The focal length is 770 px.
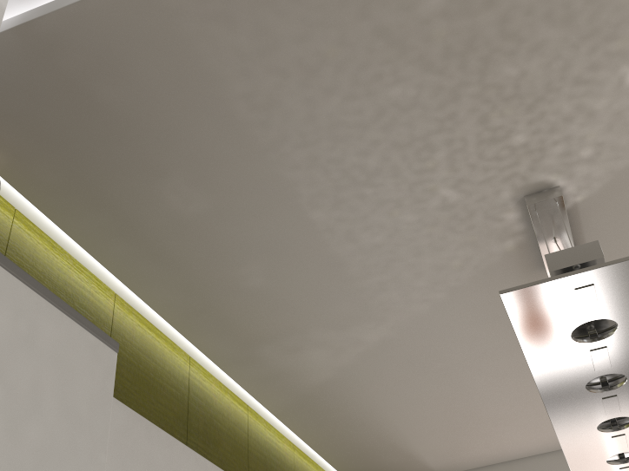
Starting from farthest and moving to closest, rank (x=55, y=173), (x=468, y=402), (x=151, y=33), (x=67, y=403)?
(x=468, y=402) → (x=55, y=173) → (x=151, y=33) → (x=67, y=403)

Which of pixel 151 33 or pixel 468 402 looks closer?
pixel 151 33

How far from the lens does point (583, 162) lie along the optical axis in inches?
89.2

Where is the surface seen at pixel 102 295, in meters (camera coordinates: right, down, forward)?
(-0.71, 0.20, 2.64)

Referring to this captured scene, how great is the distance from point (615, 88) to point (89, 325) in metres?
1.46

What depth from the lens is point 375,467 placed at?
13.6 ft

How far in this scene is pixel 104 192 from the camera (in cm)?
223

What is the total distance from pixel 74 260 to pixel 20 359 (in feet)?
3.70

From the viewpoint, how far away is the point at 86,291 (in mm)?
2552

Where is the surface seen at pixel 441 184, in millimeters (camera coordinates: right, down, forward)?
(383, -154, 2303)

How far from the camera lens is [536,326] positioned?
64.8 inches

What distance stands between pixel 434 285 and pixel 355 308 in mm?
304

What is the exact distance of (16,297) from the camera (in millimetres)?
1482

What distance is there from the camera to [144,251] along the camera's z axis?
247 cm

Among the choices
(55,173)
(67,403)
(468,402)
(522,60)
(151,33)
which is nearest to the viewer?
(67,403)

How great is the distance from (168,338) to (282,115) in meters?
1.27

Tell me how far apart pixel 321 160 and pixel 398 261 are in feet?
1.93

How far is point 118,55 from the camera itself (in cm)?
184

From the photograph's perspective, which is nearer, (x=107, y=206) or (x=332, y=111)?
(x=332, y=111)

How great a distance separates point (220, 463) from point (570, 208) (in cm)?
168

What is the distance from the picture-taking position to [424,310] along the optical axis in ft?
9.44

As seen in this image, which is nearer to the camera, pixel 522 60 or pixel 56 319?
pixel 56 319

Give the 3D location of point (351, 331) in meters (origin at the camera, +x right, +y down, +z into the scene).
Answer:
(0.14, 0.37, 2.97)
